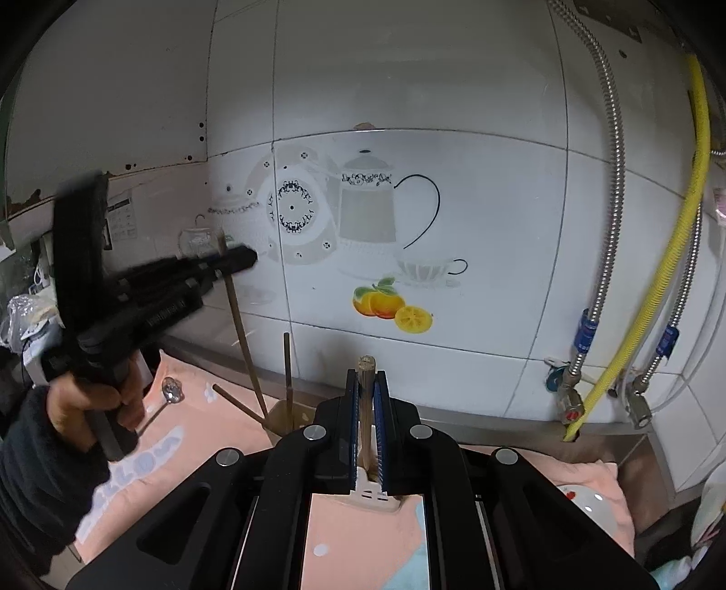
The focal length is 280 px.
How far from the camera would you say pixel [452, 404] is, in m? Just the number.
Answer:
0.372
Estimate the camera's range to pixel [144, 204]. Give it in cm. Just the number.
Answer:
40.1
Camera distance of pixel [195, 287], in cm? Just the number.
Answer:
14.6
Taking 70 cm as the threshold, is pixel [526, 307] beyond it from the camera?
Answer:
Nope
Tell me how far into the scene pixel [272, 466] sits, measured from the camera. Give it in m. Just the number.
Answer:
0.062
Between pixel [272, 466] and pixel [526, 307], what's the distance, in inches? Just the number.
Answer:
12.0
